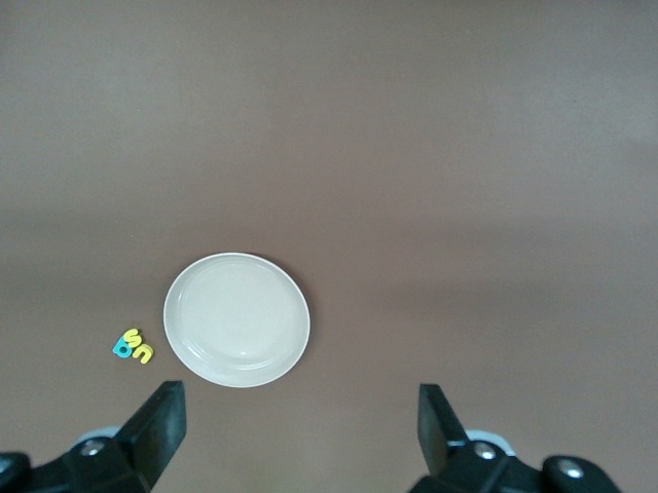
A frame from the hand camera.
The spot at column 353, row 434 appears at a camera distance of 607 millimeters.
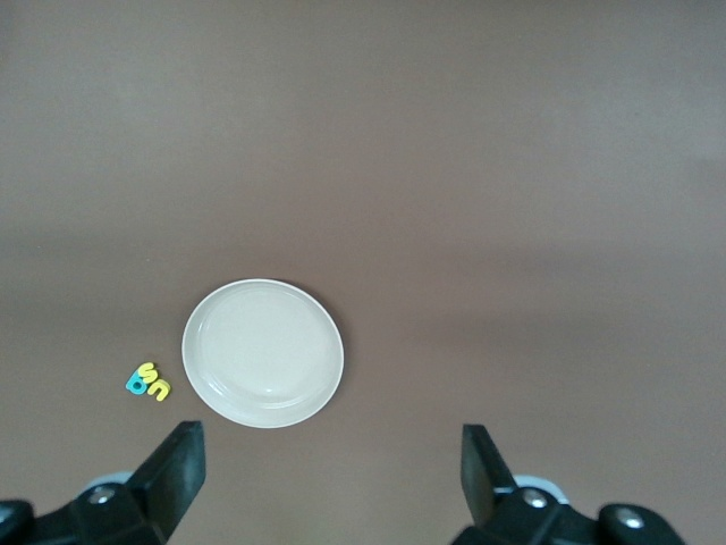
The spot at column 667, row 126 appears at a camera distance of 493 millimeters.
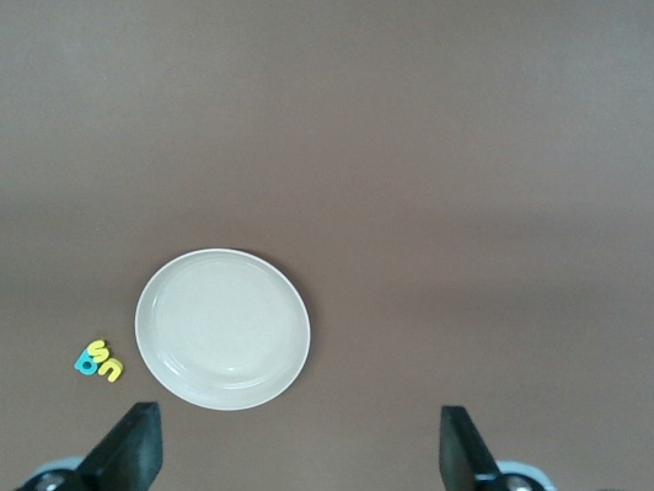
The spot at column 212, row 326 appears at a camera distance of 559 millimeters.
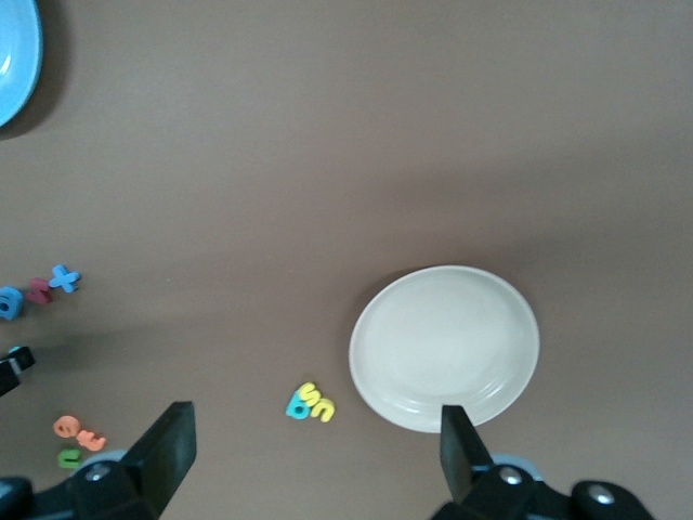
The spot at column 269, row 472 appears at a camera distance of 520 millimeters.
